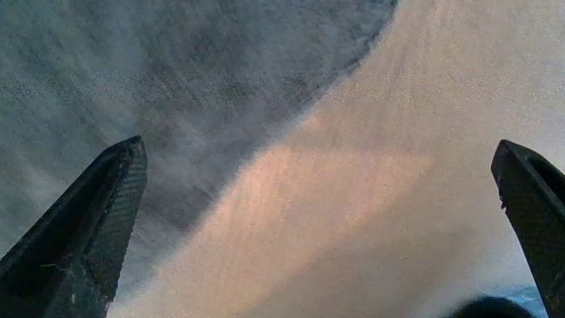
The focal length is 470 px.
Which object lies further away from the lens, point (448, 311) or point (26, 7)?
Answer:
point (448, 311)
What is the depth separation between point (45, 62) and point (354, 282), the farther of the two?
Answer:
194 millimetres
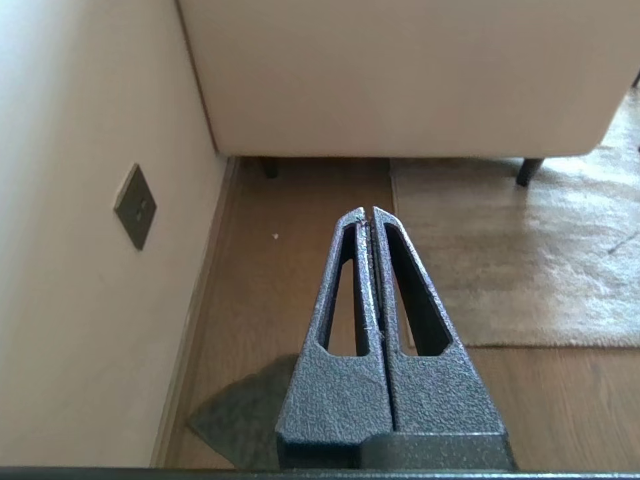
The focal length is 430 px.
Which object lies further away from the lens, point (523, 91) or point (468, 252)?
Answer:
point (468, 252)
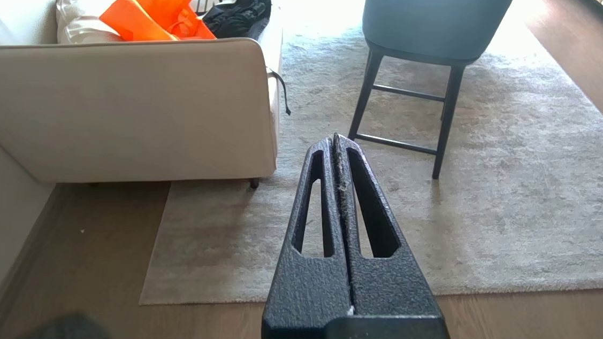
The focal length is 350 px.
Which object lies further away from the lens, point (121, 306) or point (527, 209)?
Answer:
point (527, 209)
